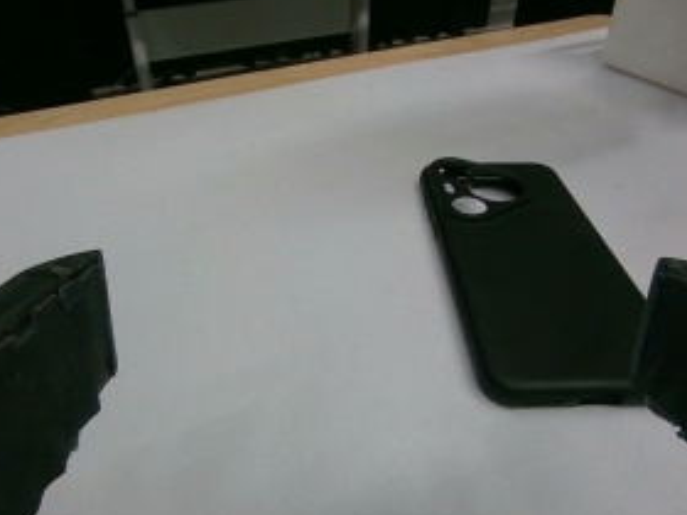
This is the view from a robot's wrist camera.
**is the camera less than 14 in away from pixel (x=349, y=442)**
Yep

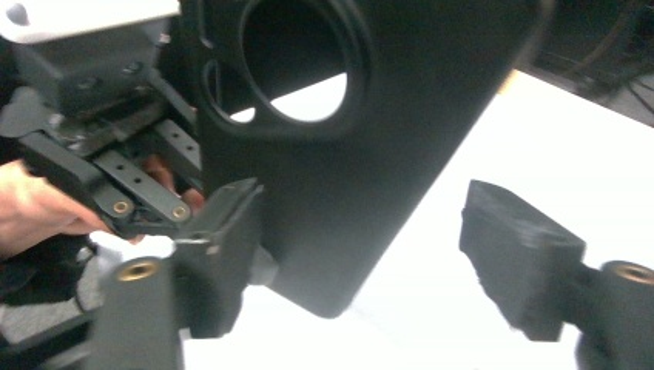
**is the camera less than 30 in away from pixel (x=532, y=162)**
Yep

